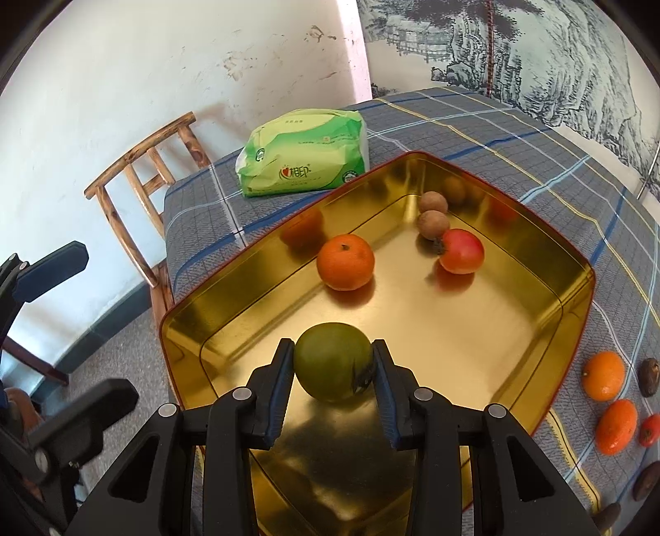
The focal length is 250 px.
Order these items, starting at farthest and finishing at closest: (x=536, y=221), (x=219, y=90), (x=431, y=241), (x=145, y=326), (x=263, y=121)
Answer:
(x=145, y=326) > (x=263, y=121) > (x=219, y=90) > (x=431, y=241) > (x=536, y=221)

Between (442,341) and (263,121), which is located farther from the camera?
(263,121)

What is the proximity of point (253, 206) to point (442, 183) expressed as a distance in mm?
165

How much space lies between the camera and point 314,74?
723mm

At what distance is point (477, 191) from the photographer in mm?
162

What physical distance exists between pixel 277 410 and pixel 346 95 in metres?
1.12

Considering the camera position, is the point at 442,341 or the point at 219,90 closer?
the point at 442,341

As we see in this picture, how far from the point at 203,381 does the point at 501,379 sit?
0.623 ft

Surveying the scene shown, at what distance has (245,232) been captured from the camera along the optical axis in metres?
0.20

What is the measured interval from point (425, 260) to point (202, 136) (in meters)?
0.87

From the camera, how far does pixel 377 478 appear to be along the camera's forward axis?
0.11m

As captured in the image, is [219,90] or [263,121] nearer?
[219,90]

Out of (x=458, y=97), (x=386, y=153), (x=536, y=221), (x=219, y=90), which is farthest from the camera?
(x=219, y=90)

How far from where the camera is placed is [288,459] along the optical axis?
0.12 m

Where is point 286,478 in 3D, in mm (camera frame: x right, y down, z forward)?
(-26, 117, 114)

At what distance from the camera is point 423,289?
16.9cm

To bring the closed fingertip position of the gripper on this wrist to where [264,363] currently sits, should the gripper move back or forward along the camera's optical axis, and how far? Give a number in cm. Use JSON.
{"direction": "forward", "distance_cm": 2.8}

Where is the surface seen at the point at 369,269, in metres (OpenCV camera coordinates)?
(0.025, -0.006, 0.160)

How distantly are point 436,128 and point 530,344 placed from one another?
318 mm

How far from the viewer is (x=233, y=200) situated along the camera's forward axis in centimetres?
26.3

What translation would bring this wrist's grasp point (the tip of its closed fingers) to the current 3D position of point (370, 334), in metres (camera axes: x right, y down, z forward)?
(0.024, -0.001, 0.029)

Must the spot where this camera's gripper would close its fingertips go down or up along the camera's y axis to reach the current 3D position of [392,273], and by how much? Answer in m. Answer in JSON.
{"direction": "up", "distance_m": 0.041}

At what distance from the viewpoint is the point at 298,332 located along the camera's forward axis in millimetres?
166

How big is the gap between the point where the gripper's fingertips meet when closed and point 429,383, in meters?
0.06

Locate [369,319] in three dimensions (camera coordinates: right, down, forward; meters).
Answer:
(0.025, 0.026, 0.164)

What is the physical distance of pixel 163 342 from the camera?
121 millimetres

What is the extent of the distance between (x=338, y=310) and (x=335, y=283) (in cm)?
2.0
